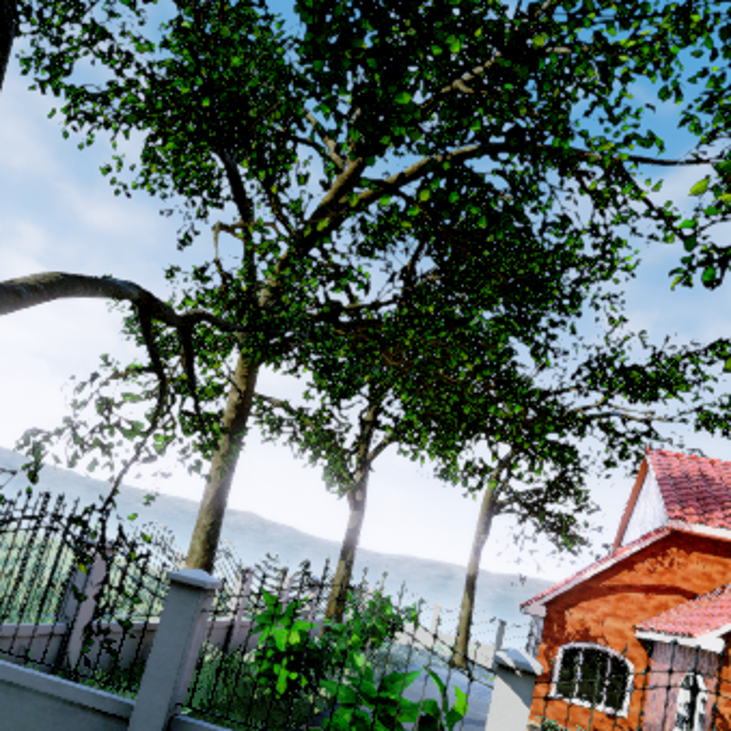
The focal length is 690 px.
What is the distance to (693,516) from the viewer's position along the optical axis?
60.0ft

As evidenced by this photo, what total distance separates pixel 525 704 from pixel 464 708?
0.57m

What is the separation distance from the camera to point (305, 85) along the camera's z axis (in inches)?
181

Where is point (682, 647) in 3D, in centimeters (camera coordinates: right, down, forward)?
(715, 641, 1482)

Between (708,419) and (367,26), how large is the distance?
35.3 metres

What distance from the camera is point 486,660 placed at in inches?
1298

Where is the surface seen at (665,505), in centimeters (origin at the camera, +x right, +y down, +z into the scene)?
(850, 405, 1897)

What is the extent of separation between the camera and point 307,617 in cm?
2249

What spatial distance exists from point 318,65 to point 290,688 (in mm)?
12107

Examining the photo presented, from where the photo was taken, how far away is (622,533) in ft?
89.7

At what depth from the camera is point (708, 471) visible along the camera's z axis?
22.1 metres

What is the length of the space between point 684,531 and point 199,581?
1573cm

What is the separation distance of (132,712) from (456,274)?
37.7 ft

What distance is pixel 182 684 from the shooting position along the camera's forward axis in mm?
6623

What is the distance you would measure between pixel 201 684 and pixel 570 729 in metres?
10.8

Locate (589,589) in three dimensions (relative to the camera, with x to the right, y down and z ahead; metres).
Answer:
(6.26, 6.31, 18.50)

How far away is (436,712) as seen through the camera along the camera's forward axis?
21.7 ft

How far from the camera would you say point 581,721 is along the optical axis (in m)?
17.4

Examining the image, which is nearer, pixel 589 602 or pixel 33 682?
pixel 33 682
